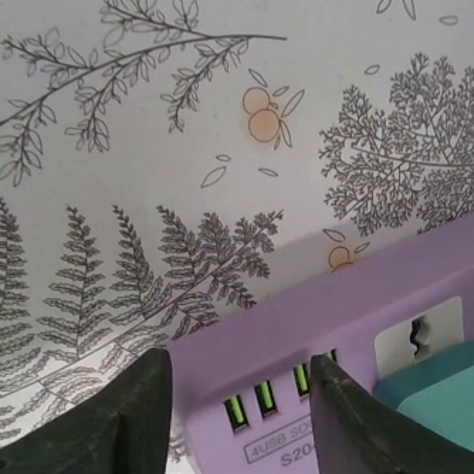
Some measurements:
Would panning the wrist camera slightly right bring the socket strip nearer the image centre?
Yes.

Reading the picture as a north-up map, is the socket strip further north than the teal plug?
Yes.

Reading the picture upward from its lower edge, which comes last, the socket strip or the teal plug?
The socket strip.

